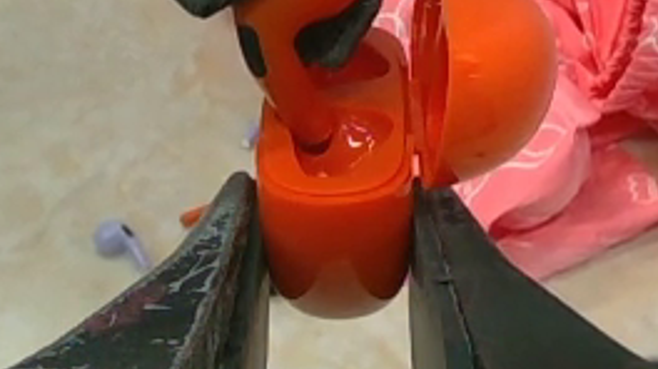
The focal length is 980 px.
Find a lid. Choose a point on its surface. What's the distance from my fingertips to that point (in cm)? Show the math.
Where the fingertips would meet: at (354, 198), depth ≈ 14.9 cm
Lid: at (482, 33), depth ≈ 12.2 cm
Ahead = object depth − fingertip depth = 12.2 − 14.9 = -2.7 cm
Right of the fingertips ≈ 1.7 cm
Down from the fingertips ≈ -2.4 cm
Total distance = √(ahead² + right² + down²) = √((-2.7)² + 1.7² + (-2.4)²) = 4.0 cm
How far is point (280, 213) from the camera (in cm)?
11.9
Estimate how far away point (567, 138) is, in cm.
45.5
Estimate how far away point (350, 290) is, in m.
0.124
